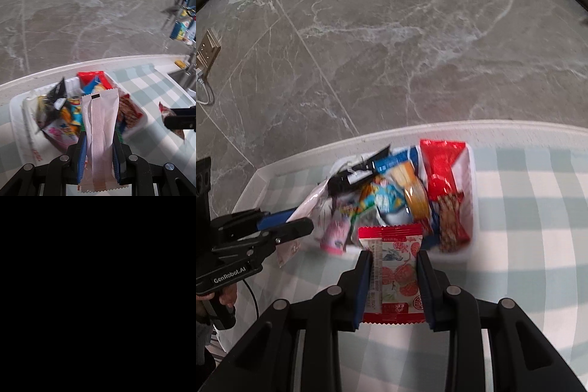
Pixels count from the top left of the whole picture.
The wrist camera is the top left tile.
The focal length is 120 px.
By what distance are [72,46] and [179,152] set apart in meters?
0.381

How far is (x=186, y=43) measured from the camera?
66.7cm

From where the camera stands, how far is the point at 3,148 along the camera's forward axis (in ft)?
0.565

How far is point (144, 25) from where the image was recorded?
33.6 cm

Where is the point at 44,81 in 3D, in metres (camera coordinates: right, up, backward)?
(-0.127, 0.040, -0.271)

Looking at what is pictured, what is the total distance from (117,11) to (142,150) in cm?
34.0

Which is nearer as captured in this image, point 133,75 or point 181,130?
point 181,130

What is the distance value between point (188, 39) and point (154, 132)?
2.832ft

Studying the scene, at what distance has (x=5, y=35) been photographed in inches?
6.04

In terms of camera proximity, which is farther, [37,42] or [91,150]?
[37,42]

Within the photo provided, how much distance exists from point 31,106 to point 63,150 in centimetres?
10.6

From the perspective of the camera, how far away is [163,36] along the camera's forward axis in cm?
44.1

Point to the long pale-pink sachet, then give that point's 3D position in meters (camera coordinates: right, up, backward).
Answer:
(100,135), at (0.002, -0.034, -0.107)

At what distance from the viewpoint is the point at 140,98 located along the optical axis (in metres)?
0.349

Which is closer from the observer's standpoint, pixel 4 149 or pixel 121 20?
pixel 4 149

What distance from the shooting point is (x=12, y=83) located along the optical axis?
22.5 cm

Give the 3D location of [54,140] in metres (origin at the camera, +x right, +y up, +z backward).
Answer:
(-0.072, -0.069, -0.182)

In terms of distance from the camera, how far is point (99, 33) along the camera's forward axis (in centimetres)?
28.1
